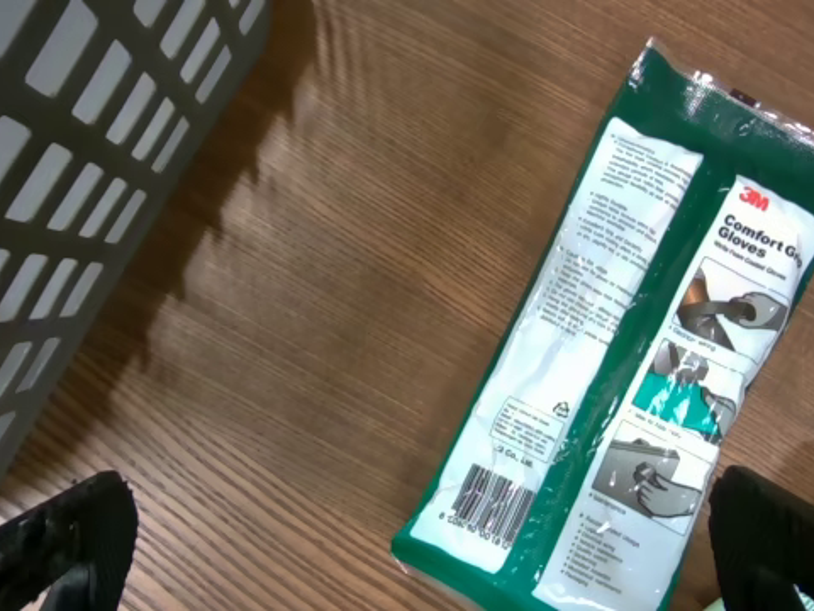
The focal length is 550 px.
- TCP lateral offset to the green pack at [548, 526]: right: 2.4 inches
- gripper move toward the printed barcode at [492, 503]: right: 1.3 inches, down: 5.2 inches and forward: 5.1 inches
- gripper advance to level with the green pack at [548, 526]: 4.9 inches
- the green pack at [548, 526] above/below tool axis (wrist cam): down: 5.7 inches
